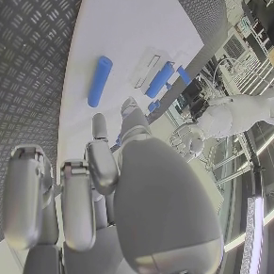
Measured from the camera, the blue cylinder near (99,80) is 0.122 m away.
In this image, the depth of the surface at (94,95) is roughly 0.135 m.
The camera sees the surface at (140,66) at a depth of 0.181 m.
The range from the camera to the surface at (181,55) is 0.263 m.
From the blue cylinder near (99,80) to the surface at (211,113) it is 0.404 m.
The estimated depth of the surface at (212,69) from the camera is 0.725 m.
